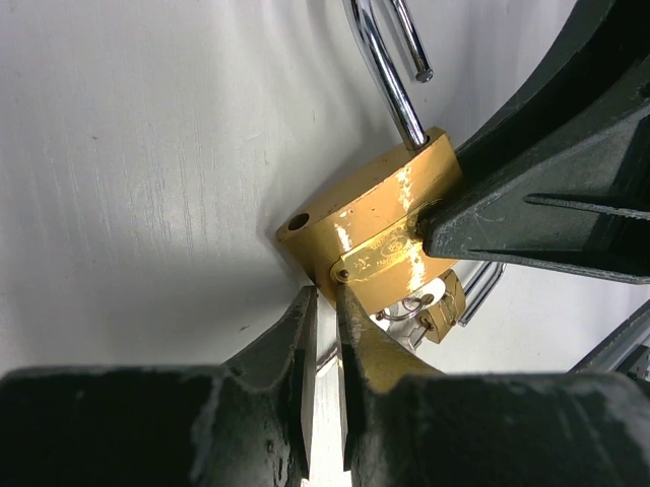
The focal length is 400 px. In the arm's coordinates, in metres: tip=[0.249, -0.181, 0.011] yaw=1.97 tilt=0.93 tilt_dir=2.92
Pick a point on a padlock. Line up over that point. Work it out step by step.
Padlock: pixel (352, 237)
Going straight down, the gripper lands at: (325, 293)
Offset right in the picture ~ 0.003 m
Offset up in the picture ~ 0.023 m
Picture right, in the arm's axes = (cos(yaw), sin(yaw)) = (cos(1.97), sin(1.97)) = (-0.389, 0.921)
Picture up, in the arm's axes = (-sin(yaw), cos(yaw)) = (-0.921, -0.389)
Move = offset right * picture right + offset up * picture up = 0.003 * (-0.389, 0.921) + 0.023 * (-0.921, -0.389) = (-0.022, -0.006) m
Target = tip + move = (0.249, -0.181) + (-0.022, -0.006) = (0.227, -0.187) m
Length of the move = sqrt((-0.022)**2 + (-0.006)**2) = 0.023 m
Lined up to begin with (within 0.02 m)? 0.023 >= 0.02, so no
